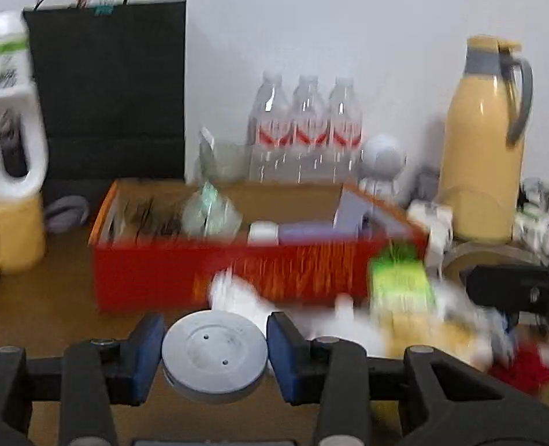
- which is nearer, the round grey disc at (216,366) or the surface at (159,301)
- The round grey disc at (216,366)
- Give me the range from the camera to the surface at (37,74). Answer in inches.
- About 20.6 in
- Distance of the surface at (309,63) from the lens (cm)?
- About 70.2 cm
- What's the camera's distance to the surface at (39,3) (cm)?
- About 52.7 cm
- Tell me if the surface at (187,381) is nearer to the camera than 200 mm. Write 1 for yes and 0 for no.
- 1
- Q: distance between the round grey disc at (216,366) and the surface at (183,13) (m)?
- About 0.534 m
